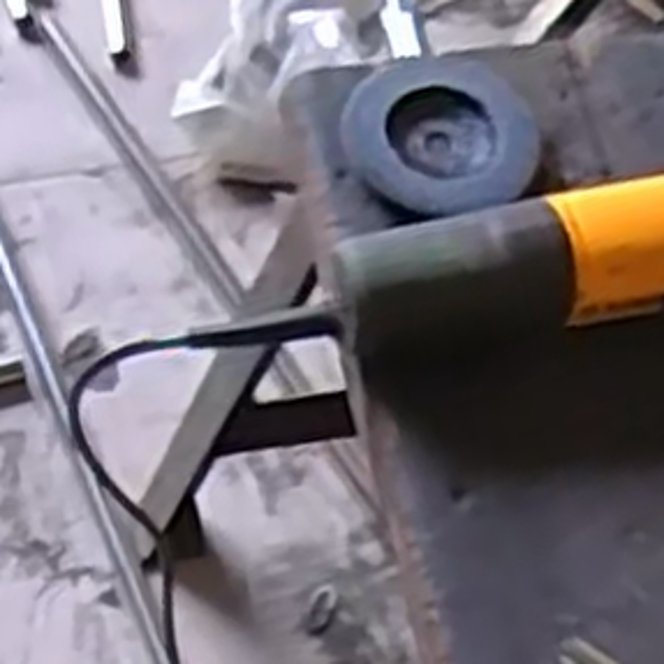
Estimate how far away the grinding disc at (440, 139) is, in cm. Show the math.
Opposite edges: (338, 137), (542, 137)
True size ≈ 10.1 cm
Size in the image = 542 − 338 = 204 px
Focal length ≈ 1620 px
Distance from the camera = focal length × true size / size in the image = 1620 × 10.1 / 204 = 80.2 cm
